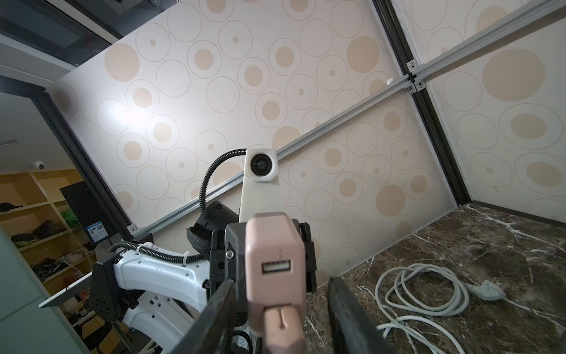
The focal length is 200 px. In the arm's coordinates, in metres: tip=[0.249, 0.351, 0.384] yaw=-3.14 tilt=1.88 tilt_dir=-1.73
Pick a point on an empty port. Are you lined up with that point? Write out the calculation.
Empty port: pixel (276, 267)
Spot straight below the gripper: (280, 288)
Offset right in the image ≈ 0.005 m (measured in the arm's xy plane; from this camera angle, the point appears left of the landing spot)
Offset up in the image ≈ -0.006 m (measured in the arm's xy plane; from this camera angle, the point appears above the landing spot)
Image right, in the arm's axes = (cos(yaw), sin(yaw)) = (cos(-3.14), sin(-3.14)) = (-1.000, -0.002)
Image up, in the arm's axes = (-sin(yaw), cos(yaw)) = (0.002, -1.000)
Move = offset right · image right + offset up · image up = 0.005 · (-1.000, -0.002) + (-0.006) · (0.002, -1.000) = (-0.005, 0.006) m
Goal = tip + move = (0.249, 0.351) + (-0.005, 0.006) = (0.244, 0.357) m
Distance to move = √((-0.005)² + 0.006²) = 0.008 m
Lined up (within 0.02 m)? 0.008 < 0.02, so yes
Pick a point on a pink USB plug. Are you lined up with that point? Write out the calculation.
Pink USB plug: pixel (284, 331)
Spot straight below the gripper: (280, 288)
Offset right in the image ≈ 0.001 m
Offset up in the image ≈ -0.021 m
Image right, in the arm's axes = (cos(yaw), sin(yaw)) = (cos(-3.14), sin(-3.14)) = (-1.000, -0.002)
Image up, in the arm's axes = (-sin(yaw), cos(yaw)) = (0.002, -1.000)
Move = offset right · image right + offset up · image up = 0.001 · (-1.000, -0.002) + (-0.021) · (0.002, -1.000) = (-0.001, 0.021) m
Goal = tip + move = (0.249, 0.351) + (-0.001, 0.021) = (0.248, 0.372) m
Distance to move = √((-0.001)² + 0.021²) = 0.021 m
Lined up (within 0.02 m)? 0.021 ≥ 0.02, so no
